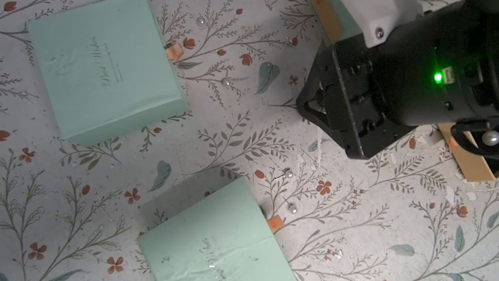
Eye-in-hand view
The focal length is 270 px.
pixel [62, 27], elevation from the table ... 36 millimetres
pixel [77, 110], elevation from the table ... 36 millimetres
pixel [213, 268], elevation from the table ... 35 millimetres
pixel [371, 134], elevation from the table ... 101 millimetres
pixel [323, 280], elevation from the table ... 0 millimetres
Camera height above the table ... 246 millimetres
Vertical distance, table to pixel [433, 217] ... 0 millimetres
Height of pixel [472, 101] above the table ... 148 millimetres
